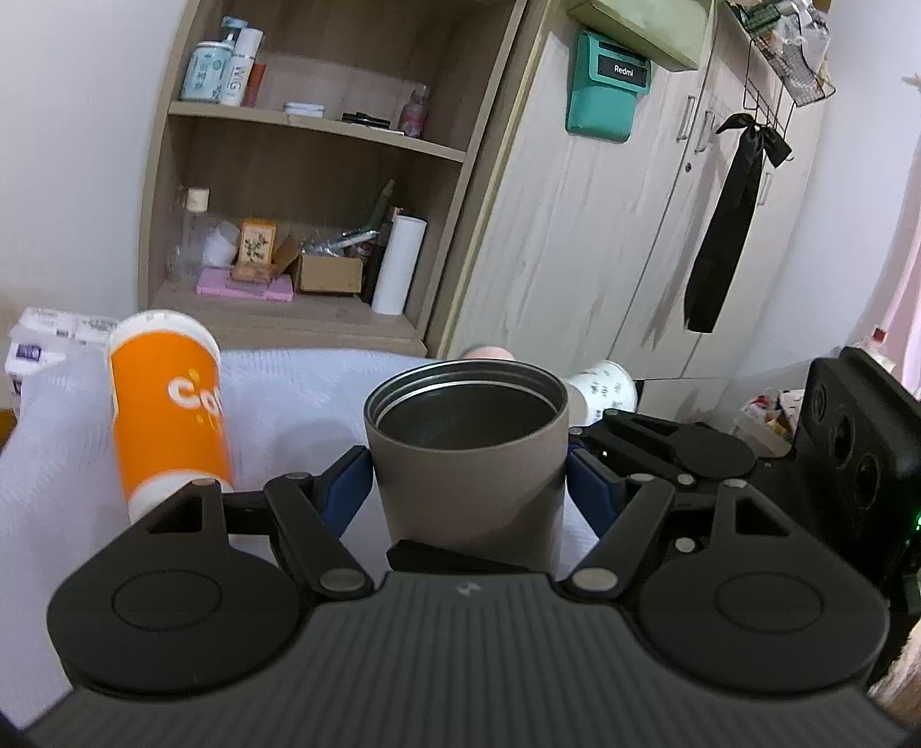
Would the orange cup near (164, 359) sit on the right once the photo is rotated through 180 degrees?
yes

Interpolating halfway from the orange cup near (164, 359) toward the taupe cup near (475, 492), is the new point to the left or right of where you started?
right

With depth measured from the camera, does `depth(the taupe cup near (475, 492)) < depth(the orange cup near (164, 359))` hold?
yes

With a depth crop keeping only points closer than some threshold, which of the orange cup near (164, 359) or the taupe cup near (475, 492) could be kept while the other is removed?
the taupe cup

